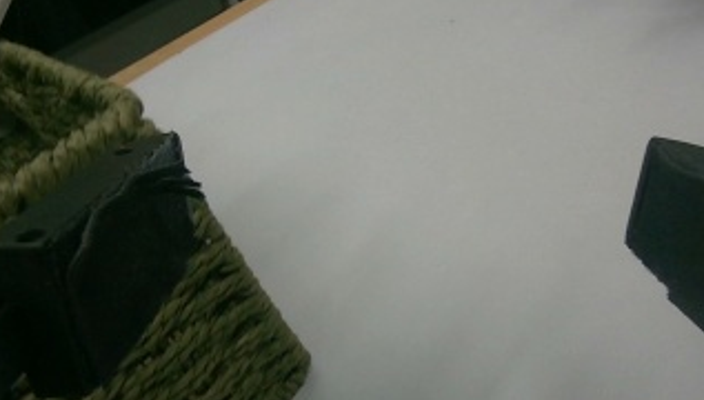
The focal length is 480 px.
- The surface at (47,378) nearer to the lens than the surface at (614,110)? Answer yes or no.
- Yes.
- Tell me the distance between the camera and the surface at (440,121). Use a full sentence.
- The surface at (440,121) sits 27.0 centimetres from the camera.
- Which sits further from the lens, the surface at (545,316) or the surface at (662,265)? Use a full sentence.
- From the camera's viewpoint, the farther of the surface at (662,265) and the surface at (545,316) is the surface at (545,316).
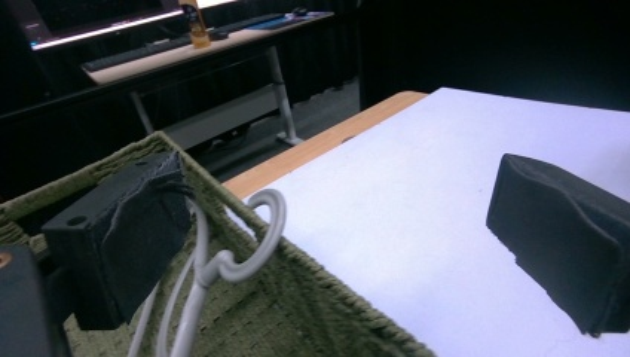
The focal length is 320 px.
- The surface at (379,231) nearer to the lens than the surface at (281,342)? Answer yes or no.
- No.
- Tell me the distance between the camera and the surface at (357,84). Use a full sentence.
- The surface at (357,84) sits 275.9 centimetres from the camera.
- Which sits further from the lens, the surface at (366,249) or the surface at (425,296)? Use a full sentence.
- From the camera's viewpoint, the farther of the surface at (425,296) and the surface at (366,249) is the surface at (366,249).
